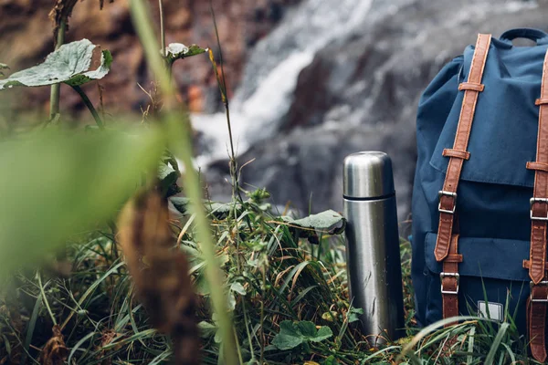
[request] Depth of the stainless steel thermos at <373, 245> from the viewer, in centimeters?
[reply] 111.2 centimeters
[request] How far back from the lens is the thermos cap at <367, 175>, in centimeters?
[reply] 110.1 centimeters
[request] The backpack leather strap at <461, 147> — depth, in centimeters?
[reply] 110.2 centimeters
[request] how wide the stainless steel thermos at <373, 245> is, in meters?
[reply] 0.068 meters
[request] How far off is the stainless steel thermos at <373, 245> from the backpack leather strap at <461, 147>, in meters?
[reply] 0.173 meters
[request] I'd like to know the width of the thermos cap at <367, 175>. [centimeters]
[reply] 6.3 centimeters
